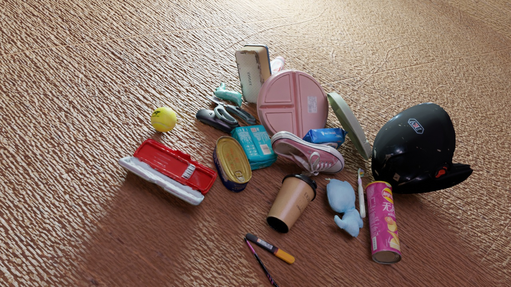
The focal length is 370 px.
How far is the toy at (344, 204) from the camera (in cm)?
96.1
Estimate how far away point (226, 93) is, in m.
1.10
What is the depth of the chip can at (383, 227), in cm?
95.3
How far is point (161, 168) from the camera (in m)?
0.82
